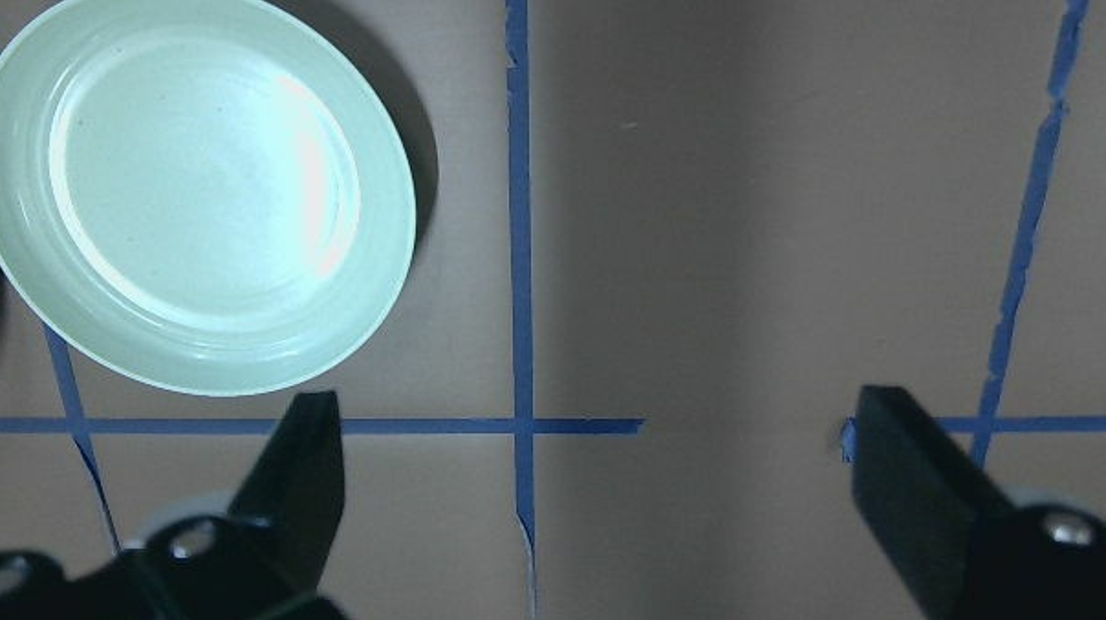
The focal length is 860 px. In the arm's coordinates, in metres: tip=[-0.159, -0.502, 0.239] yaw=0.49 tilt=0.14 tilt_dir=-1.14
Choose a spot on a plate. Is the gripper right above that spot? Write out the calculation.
Plate: pixel (193, 185)
Spot straight below the gripper: (575, 107)
Gap right in the image ≈ -0.177 m
Gap up in the image ≈ -0.035 m
Image right, in the arm's axes = (cos(yaw), sin(yaw)) = (cos(0.49), sin(0.49)) = (0.882, 0.471)
Image up, in the arm's axes = (-sin(yaw), cos(yaw)) = (-0.471, 0.882)
Move = gap right × image right + gap up × image up = -0.177 × (0.882, 0.471) + (-0.035) × (-0.471, 0.882) = (-0.140, -0.114) m
Target = tip + move = (-0.159, -0.502) + (-0.140, -0.114) = (-0.299, -0.616) m
Length of the move = √((-0.140)² + (-0.114)²) = 0.181 m
Lined up (within 0.02 m)? 0.181 ≥ 0.02, so no
